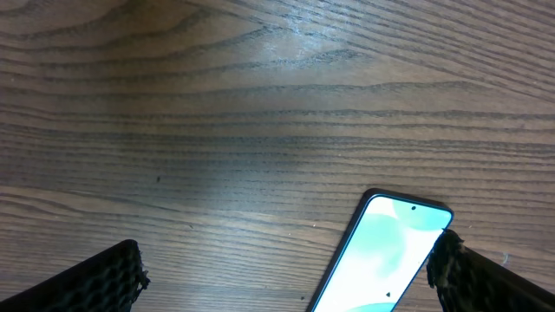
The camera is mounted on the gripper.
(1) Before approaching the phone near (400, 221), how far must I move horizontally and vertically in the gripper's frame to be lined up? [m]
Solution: 0.092 m to the right and 0.064 m down
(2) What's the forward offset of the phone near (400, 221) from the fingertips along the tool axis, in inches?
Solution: 3.8 in
